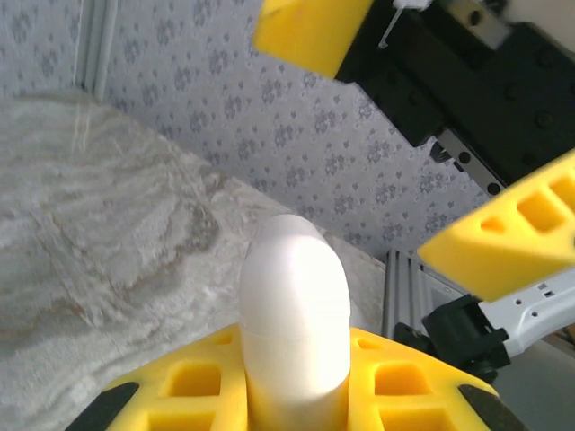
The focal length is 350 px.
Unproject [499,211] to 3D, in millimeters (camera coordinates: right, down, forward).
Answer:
(57, -1, 96)

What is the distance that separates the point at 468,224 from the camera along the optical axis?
94 mm

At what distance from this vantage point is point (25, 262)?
37.1 centimetres

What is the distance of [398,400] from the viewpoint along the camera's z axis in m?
0.060

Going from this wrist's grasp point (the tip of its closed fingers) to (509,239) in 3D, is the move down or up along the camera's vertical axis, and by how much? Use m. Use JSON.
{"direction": "up", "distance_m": 0.029}

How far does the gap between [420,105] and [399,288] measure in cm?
52.5

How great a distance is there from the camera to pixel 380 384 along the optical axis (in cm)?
6.9

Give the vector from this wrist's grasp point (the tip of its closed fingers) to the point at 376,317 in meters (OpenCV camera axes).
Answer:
(0.133, 0.125, 0.462)

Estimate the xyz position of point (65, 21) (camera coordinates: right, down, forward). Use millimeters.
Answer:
(-410, -351, 630)

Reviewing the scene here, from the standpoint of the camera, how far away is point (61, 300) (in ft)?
1.173

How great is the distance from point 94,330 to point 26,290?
8.0 centimetres

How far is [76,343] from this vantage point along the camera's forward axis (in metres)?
0.332

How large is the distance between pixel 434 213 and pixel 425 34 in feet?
1.901

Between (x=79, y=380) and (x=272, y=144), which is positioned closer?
(x=79, y=380)

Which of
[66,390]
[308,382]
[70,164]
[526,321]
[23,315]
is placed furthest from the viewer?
[70,164]

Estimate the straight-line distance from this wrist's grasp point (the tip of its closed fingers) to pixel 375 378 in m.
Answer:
0.029

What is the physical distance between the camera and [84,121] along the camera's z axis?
0.610 metres

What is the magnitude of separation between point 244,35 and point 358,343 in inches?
26.18

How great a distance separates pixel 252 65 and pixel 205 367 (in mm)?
665

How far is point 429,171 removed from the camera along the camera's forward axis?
0.658 metres

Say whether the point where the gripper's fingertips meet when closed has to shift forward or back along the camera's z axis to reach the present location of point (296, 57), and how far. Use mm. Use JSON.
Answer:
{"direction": "forward", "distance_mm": 56}

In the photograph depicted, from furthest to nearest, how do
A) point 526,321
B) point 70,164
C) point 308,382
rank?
point 70,164
point 526,321
point 308,382

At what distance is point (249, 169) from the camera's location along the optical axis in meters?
0.752

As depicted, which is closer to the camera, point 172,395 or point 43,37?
point 172,395

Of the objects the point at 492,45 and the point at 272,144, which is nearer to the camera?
the point at 492,45

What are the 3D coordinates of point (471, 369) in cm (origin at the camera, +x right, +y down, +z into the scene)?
(19.4, 16.6, 37.8)
